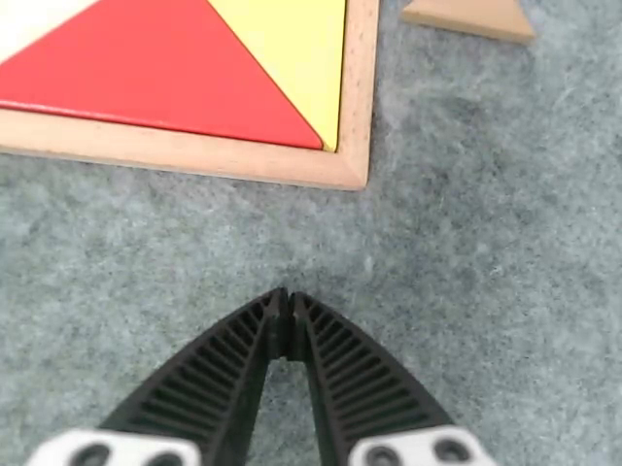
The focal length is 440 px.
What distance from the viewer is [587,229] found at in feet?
0.53

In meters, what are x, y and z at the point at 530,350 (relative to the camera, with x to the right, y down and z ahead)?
(0.073, 0.041, 0.153)

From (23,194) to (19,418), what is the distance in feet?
0.20

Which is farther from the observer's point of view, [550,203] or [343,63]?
[550,203]

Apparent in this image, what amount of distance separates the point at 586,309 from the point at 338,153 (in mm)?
107

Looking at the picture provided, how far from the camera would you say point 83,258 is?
0.13 m

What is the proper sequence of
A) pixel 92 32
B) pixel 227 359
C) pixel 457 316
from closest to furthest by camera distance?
pixel 227 359, pixel 92 32, pixel 457 316

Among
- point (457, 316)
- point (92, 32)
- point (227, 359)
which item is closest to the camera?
point (227, 359)

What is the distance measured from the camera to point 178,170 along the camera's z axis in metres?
0.13

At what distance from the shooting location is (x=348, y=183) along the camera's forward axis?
13.6 centimetres

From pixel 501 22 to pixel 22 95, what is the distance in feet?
0.50

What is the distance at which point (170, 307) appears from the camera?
0.13 meters

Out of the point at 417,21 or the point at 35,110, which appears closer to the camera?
the point at 35,110

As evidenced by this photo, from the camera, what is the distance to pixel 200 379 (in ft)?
0.30

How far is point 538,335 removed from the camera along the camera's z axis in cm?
15.4

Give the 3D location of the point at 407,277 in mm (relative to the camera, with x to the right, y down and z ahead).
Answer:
(29, 15, 145)

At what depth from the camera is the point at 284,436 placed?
133mm

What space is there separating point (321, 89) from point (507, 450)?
134 mm

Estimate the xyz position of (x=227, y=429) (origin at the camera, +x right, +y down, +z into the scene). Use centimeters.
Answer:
(-1.7, 3.6, 8.0)

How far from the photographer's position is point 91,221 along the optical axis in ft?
0.42

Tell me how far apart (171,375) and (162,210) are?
0.06 metres

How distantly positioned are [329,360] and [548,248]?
10.0cm

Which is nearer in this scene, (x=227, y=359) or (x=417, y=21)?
(x=227, y=359)
